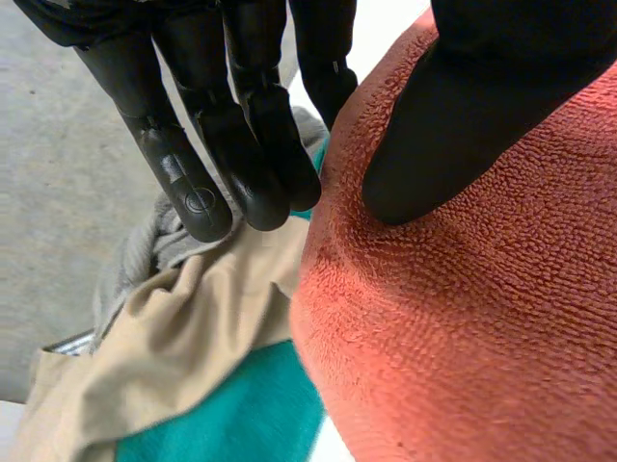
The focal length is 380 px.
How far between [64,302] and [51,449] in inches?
15.78

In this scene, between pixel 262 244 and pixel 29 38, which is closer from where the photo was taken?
pixel 262 244

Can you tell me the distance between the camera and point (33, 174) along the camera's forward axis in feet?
1.769

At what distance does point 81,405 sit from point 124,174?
0.436 meters

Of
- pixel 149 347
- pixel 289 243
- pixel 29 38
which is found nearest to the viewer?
pixel 149 347

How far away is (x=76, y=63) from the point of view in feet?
1.764

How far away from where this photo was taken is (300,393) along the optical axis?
0.238m

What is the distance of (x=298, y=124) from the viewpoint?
1.246 ft

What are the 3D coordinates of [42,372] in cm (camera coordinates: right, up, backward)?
(-32.5, -16.9, -45.7)

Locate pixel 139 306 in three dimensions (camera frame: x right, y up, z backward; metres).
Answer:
(-0.111, -0.047, -0.247)

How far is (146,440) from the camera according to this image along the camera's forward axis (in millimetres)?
251

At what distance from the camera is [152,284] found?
26.4cm

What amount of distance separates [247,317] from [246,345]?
0.059 ft

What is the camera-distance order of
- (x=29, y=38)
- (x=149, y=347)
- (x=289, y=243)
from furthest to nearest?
(x=29, y=38) > (x=289, y=243) > (x=149, y=347)

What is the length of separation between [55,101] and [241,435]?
54.0 cm

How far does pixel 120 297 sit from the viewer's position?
0.903 ft

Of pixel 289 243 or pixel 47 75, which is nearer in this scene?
pixel 289 243

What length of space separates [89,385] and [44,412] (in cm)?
14.3

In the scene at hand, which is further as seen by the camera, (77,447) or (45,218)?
(45,218)

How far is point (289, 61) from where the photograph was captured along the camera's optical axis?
2.182ft

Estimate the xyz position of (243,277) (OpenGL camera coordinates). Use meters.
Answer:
(-0.047, -0.031, -0.272)

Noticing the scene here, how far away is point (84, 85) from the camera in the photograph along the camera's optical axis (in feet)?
1.794
